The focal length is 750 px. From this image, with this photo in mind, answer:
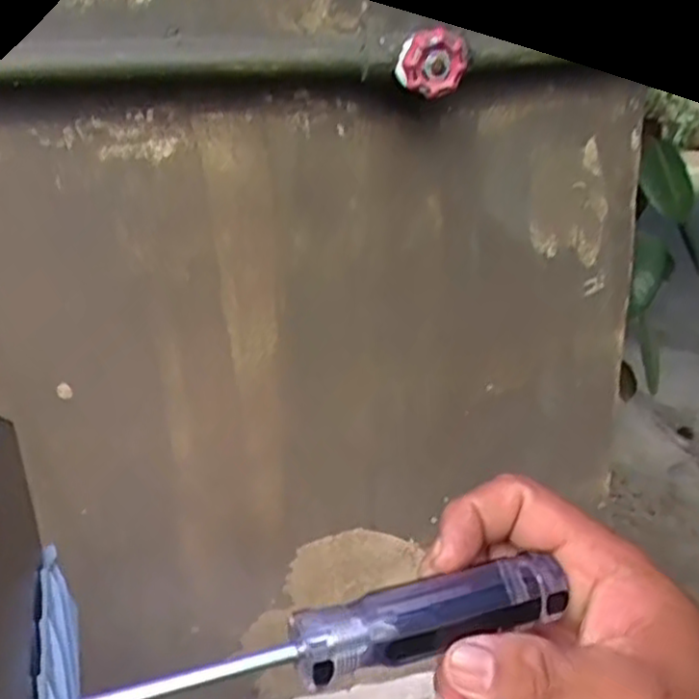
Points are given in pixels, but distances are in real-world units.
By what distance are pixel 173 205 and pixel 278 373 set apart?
0.186 meters

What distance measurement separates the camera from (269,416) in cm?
73.4

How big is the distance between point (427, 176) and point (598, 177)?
0.552 ft

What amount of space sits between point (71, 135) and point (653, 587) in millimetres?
531

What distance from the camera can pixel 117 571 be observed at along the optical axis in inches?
30.25

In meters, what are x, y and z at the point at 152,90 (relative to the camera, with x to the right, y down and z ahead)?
(-0.155, -0.203, 0.586)

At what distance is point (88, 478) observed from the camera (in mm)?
719

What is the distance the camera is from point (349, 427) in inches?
30.01

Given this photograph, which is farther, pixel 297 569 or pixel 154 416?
pixel 297 569

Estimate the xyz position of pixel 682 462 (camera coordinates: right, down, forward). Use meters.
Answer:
(0.904, 0.308, 2.030)

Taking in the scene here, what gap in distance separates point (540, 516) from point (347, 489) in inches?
20.50

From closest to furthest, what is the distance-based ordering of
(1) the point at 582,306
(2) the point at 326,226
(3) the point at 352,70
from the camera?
(3) the point at 352,70
(2) the point at 326,226
(1) the point at 582,306

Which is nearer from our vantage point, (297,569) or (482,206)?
(482,206)

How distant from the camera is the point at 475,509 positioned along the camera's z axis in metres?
0.281

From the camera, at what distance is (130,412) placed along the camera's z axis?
70.1cm

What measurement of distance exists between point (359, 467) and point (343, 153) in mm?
321

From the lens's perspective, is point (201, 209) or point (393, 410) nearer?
point (201, 209)

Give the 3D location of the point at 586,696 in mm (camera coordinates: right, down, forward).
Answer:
(77, 112, 242)

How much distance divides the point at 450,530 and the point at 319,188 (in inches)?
17.21

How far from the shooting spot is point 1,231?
613 mm

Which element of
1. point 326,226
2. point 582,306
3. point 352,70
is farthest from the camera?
point 582,306

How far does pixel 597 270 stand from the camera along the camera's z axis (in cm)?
74.7

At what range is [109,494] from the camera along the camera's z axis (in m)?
0.733
